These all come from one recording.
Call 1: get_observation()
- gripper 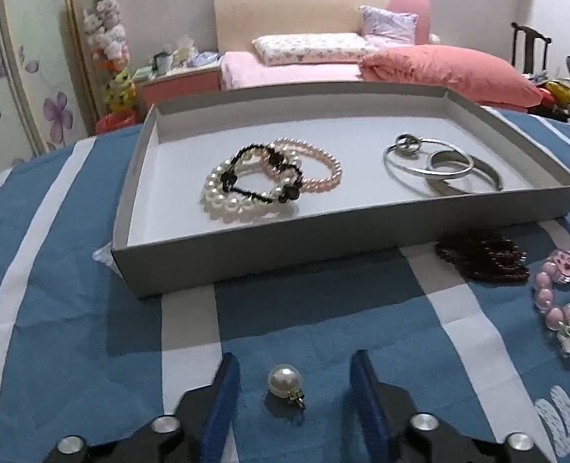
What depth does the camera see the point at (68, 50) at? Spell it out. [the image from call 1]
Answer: one hundred forty-two centimetres
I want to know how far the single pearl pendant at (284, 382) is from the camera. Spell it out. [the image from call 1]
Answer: eleven centimetres
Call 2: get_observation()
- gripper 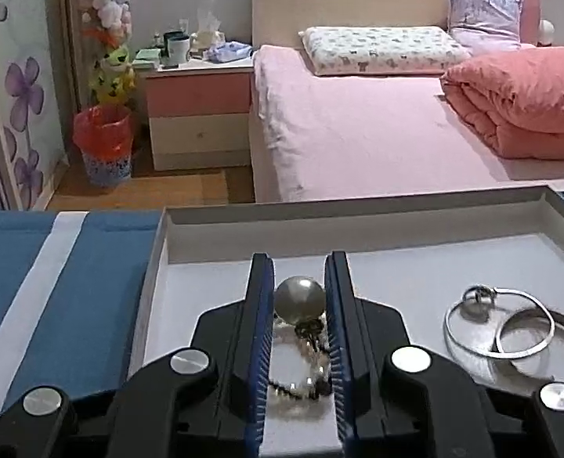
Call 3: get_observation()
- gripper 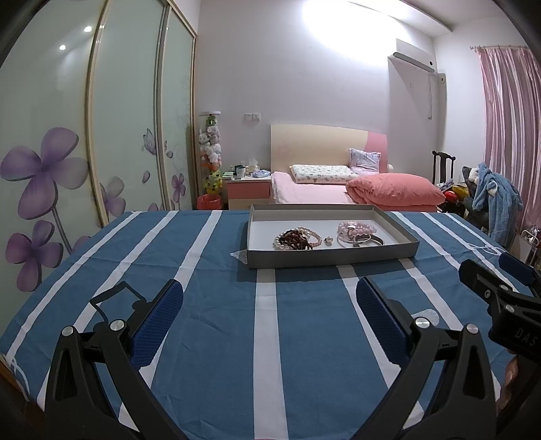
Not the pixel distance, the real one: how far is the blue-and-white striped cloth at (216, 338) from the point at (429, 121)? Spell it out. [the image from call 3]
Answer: three hundred forty-six centimetres
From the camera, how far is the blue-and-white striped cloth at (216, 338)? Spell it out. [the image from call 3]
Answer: twenty centimetres
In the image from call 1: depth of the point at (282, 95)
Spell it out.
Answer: thirty centimetres
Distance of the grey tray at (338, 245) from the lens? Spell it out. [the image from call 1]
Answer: sixteen centimetres
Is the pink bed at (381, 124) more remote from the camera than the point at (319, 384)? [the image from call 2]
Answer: yes
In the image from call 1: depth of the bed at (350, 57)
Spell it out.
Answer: one hundred sixty-two centimetres
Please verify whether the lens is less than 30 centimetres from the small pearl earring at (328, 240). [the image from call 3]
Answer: no
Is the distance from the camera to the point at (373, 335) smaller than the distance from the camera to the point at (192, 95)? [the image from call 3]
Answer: yes
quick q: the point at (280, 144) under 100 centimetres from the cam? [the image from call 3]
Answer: no
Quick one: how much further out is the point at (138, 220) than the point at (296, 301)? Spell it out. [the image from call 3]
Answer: twenty-three centimetres
